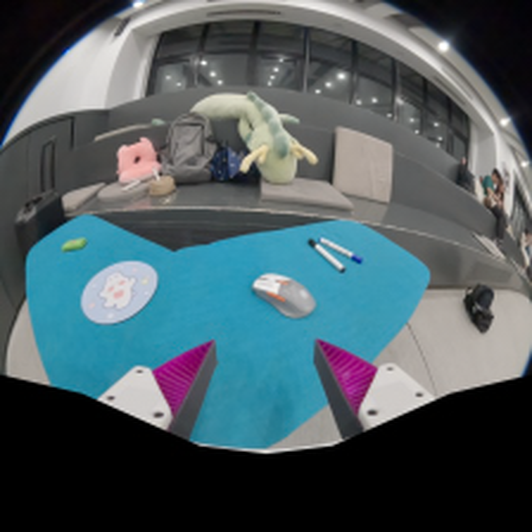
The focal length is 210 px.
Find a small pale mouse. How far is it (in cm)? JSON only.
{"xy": [290, 298], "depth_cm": 36.2}
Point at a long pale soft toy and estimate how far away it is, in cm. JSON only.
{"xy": [276, 153], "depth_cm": 90.0}
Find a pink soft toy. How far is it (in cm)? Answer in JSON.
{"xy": [136, 162], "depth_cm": 103.0}
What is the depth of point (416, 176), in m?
1.237
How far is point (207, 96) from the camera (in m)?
1.297
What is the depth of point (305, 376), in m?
0.268
